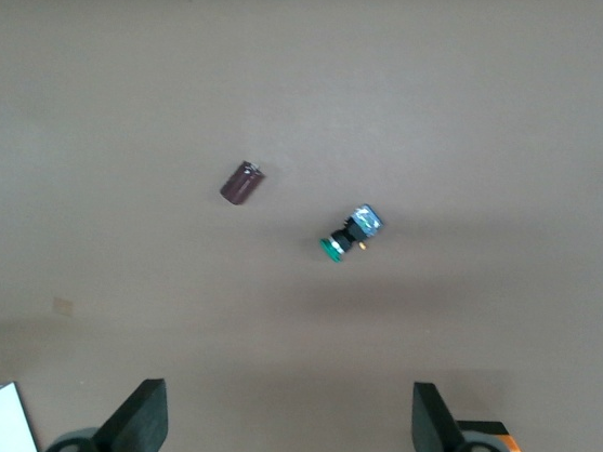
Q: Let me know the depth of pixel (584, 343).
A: 52.2 cm
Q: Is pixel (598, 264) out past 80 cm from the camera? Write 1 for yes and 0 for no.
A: 0
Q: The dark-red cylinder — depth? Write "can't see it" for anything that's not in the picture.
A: 53.2 cm
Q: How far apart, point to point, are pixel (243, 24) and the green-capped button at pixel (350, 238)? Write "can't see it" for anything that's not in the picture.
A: 29.7 cm
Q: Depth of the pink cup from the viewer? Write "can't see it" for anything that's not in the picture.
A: can't see it
